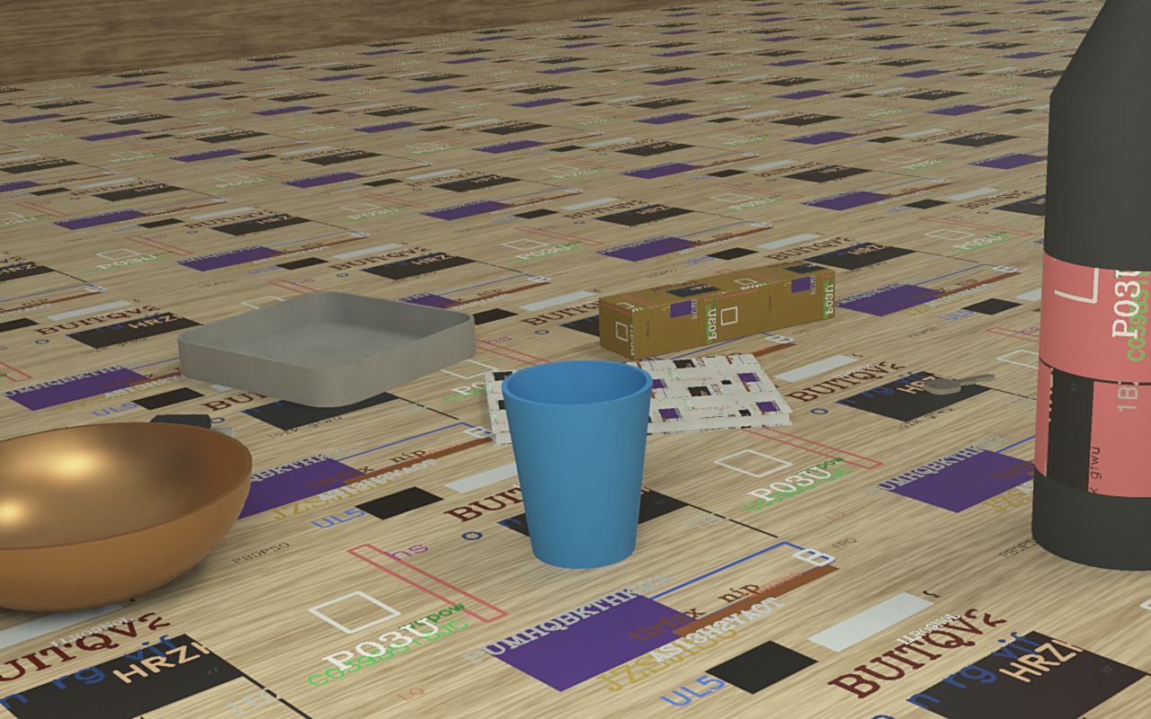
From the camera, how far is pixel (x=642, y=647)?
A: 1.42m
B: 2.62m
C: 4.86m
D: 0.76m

D

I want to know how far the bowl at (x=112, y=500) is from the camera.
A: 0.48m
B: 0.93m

B

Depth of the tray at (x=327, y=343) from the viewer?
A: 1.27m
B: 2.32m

A

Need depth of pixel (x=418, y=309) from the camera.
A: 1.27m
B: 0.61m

A

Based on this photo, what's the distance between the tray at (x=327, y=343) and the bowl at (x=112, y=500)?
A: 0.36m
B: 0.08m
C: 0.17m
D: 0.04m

A

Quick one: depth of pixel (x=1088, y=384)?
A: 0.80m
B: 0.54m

A

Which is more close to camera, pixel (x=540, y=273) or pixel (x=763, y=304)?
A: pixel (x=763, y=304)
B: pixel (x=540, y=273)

A

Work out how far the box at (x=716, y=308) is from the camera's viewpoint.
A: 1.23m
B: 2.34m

A

